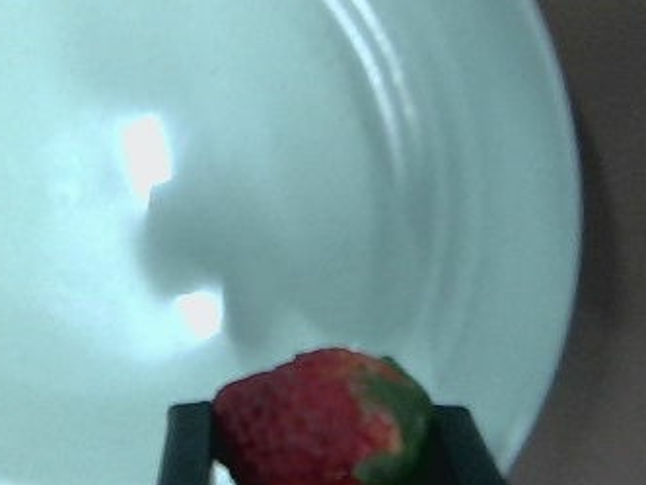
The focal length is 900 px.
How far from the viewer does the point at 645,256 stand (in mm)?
194

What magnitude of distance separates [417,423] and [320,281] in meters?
0.050

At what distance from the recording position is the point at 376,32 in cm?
17.7

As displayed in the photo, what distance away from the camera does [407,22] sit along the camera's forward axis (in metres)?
0.174

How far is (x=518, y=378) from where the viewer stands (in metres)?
0.173

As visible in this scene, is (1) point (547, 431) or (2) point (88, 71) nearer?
(2) point (88, 71)

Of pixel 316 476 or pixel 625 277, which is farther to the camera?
pixel 625 277

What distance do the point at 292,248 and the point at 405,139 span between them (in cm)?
3.3

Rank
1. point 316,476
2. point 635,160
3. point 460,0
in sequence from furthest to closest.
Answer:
point 635,160 > point 460,0 > point 316,476

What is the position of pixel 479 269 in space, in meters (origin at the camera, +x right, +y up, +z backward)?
(0.030, -0.005, -0.180)

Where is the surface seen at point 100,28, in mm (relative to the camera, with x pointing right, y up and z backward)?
(-46, 44, -180)

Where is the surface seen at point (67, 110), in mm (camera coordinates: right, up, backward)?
(-53, 28, -183)

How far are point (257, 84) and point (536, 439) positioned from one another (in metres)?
0.096

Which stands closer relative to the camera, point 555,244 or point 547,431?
point 555,244

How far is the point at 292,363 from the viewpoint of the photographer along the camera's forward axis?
15.4 centimetres

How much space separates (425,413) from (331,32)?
3.00 inches

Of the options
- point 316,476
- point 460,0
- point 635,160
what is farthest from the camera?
point 635,160

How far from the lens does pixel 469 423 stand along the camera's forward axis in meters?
0.153

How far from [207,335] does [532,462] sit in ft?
0.246

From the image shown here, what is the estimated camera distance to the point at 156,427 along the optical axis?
19.9cm

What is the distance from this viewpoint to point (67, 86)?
0.598ft

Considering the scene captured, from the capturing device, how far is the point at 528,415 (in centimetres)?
17.0

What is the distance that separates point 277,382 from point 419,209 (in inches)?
2.04
